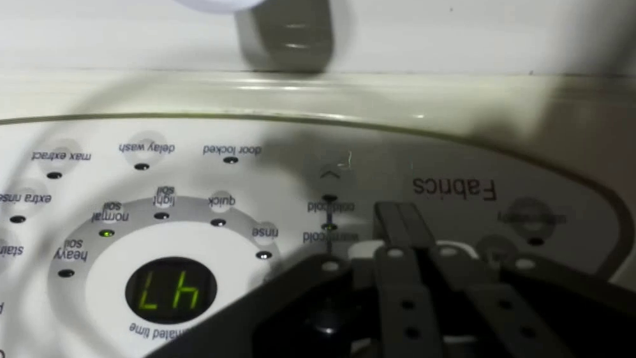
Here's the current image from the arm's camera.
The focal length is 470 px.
Please tell me the depth of the console near (348, 155) as seen from the camera. [millimeters] Just the number.
201
Please tell me the depth of point (397, 205) as seen from the camera. [millimeters] Just the number.
163
Please tell me the depth of the dark display near (171, 289) as seen from the camera. [millimeters] Just the number.
175
Please tell me the depth of point (319, 197) as seen from the camera. [millimeters] Just the number.
191
Please tell me the depth of point (66, 327) as seen from the camera. [millimeters] Just the number.
169
Please tell me the depth of point (241, 141) as seen from the camera. [millimeters] Just the number.
204
Work out how far point (229, 257) is from the camera's viewpoint. [millimeters] Just the number.
180
